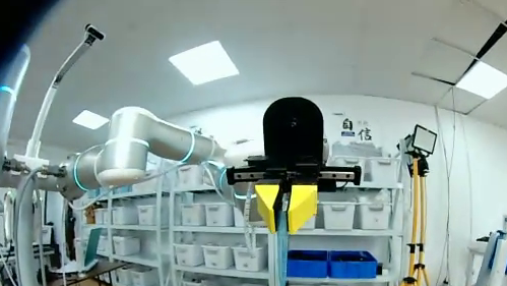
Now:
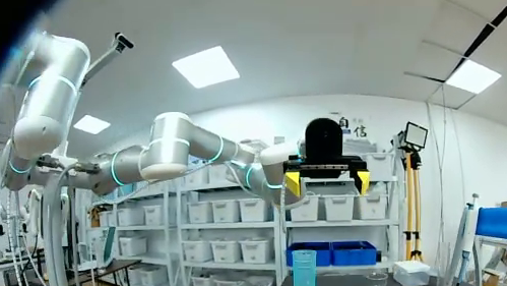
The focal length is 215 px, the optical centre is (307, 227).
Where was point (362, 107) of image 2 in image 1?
[367, 109]
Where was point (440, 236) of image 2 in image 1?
[445, 249]
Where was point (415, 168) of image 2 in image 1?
[421, 175]
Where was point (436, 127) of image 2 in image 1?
[445, 133]
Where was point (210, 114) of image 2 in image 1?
[210, 112]
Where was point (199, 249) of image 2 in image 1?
[190, 253]
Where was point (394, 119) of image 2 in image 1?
[402, 122]
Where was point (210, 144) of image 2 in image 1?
[180, 143]
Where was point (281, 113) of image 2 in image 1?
hidden
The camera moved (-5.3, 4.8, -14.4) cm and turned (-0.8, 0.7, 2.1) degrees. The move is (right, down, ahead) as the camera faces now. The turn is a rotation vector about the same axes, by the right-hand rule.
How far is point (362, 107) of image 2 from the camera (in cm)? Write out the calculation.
In image 1: (367, 109)
Lens distortion: too large to triangulate
Depth by eye ≈ 243.5 cm
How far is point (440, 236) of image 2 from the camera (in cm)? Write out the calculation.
In image 1: (445, 249)
Lens distortion: too large to triangulate
Depth by eye ≈ 242.3 cm
